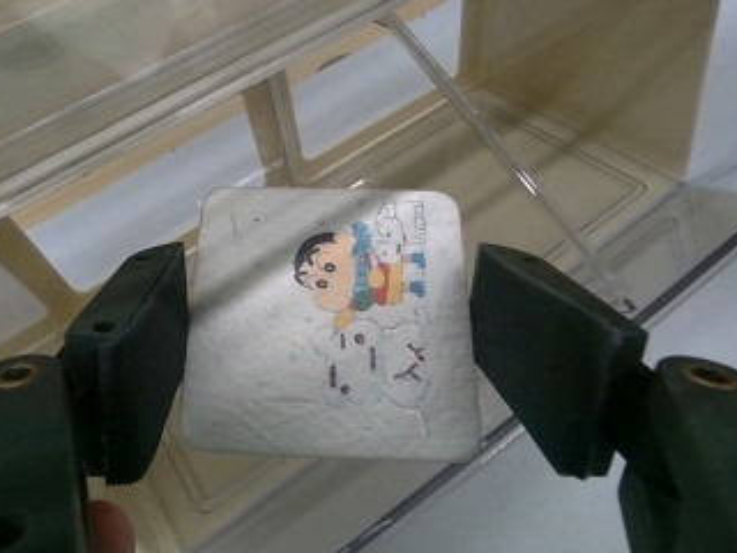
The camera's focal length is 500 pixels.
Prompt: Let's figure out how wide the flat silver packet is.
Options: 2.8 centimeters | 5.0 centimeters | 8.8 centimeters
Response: 5.0 centimeters

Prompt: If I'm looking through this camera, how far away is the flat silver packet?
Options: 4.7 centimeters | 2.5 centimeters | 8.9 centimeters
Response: 8.9 centimeters

